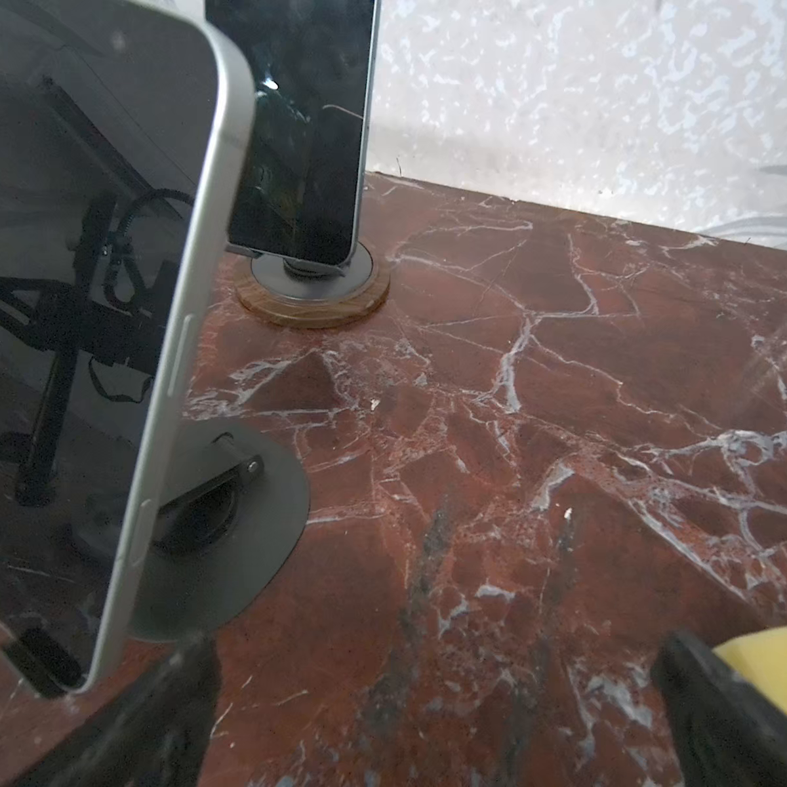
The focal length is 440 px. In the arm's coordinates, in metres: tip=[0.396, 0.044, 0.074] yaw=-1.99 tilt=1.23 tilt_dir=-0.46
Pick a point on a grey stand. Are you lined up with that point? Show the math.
Grey stand: pixel (298, 288)
Where the gripper would land, going straight down: (406, 718)
Gap right in the image ≈ -0.070 m
Gap up in the image ≈ 0.191 m
Image right, in the arm's axes = (cos(yaw), sin(yaw)) = (cos(-1.99), sin(-1.99)) = (-0.407, -0.913)
Image up, in the arm's axes = (-sin(yaw), cos(yaw)) = (0.913, -0.407)
Move = gap right × image right + gap up × image up = -0.070 × (-0.407, -0.913) + 0.191 × (0.913, -0.407) = (0.203, -0.014) m
New position = tip + move = (0.396, 0.044) + (0.203, -0.014) = (0.599, 0.030) m
Length of the move = √(0.203² + (-0.014)²) = 0.203 m
Lined up (within 0.02 m)? 0.203 ≥ 0.02, so no
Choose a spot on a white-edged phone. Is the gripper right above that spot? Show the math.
White-edged phone: pixel (114, 86)
Where the gripper would land, going straight down: (406, 718)
Gap right in the image ≈ -0.068 m
Gap up in the image ≈ 0.071 m
Image right, in the arm's axes = (cos(yaw), sin(yaw)) = (cos(-1.99), sin(-1.99)) = (-0.407, -0.913)
Image up, in the arm's axes = (-sin(yaw), cos(yaw)) = (0.913, -0.407)
Move = gap right × image right + gap up × image up = -0.068 × (-0.407, -0.913) + 0.071 × (0.913, -0.407) = (0.092, 0.033) m
New position = tip + move = (0.396, 0.044) + (0.092, 0.033) = (0.488, 0.077) m
Length of the move = √(0.092² + 0.033²) = 0.098 m
Lined up (within 0.02 m)? 0.098 ≥ 0.02, so no
